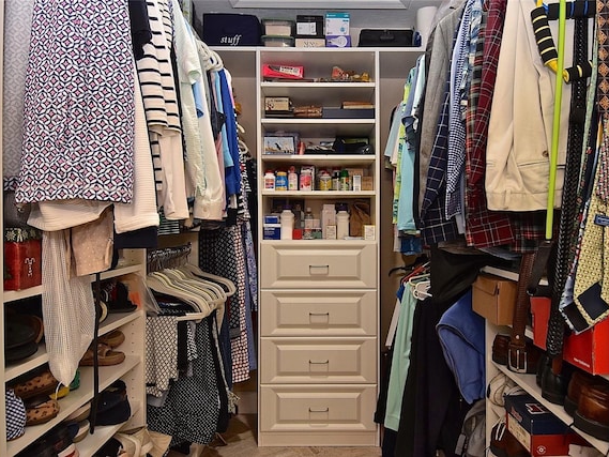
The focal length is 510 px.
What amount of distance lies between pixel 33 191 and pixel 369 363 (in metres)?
1.83

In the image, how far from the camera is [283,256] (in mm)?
2425

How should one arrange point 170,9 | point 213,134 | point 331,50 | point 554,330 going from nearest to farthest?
1. point 554,330
2. point 170,9
3. point 213,134
4. point 331,50

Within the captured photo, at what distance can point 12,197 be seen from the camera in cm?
107

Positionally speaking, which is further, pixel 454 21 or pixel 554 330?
pixel 454 21

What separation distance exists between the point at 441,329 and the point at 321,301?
33.8 inches

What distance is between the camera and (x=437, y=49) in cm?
159

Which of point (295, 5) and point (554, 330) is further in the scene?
point (295, 5)

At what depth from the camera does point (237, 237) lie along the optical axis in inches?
90.9

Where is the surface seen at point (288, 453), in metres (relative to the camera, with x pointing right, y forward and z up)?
(-0.08, 2.41, -1.07)

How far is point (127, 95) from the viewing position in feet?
3.47

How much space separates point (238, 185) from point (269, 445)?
1341 mm

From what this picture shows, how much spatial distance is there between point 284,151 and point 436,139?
1161mm

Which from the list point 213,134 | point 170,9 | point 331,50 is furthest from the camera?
point 331,50

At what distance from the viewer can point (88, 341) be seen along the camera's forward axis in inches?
48.1

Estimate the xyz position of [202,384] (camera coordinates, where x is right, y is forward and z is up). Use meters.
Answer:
(-0.36, 1.80, -0.56)

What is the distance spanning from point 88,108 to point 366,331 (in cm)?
175

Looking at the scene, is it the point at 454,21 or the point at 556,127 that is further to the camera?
the point at 454,21

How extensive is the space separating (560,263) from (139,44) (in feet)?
3.46

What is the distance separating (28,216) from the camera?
3.64 ft

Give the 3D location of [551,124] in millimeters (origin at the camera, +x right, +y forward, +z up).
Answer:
(543, 1105, 228)

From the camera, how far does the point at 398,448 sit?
1839 mm

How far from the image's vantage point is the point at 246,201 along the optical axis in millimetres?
2393
